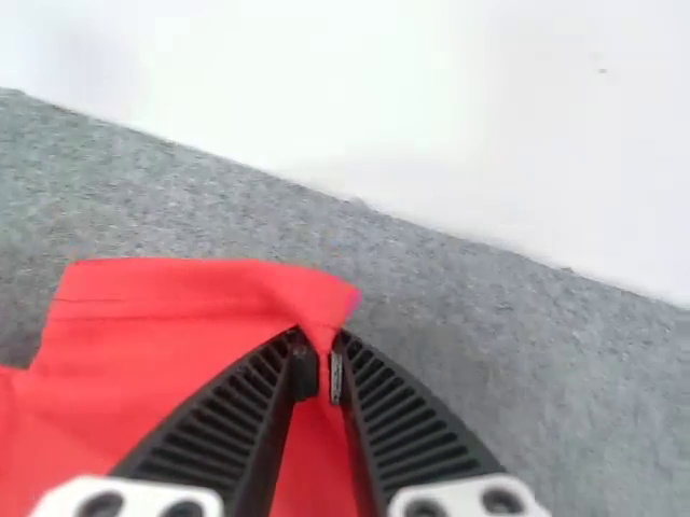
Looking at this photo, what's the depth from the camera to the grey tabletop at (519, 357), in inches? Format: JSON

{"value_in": 10.5}

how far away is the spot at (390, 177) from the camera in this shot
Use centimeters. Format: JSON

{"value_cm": 29.1}

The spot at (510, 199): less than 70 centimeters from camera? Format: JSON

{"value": true}

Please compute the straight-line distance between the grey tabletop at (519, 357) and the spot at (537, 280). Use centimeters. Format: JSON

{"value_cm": 5.2}

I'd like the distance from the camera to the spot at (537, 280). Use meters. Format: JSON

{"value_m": 0.294}

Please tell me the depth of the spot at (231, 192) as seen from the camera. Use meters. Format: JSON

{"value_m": 0.286}

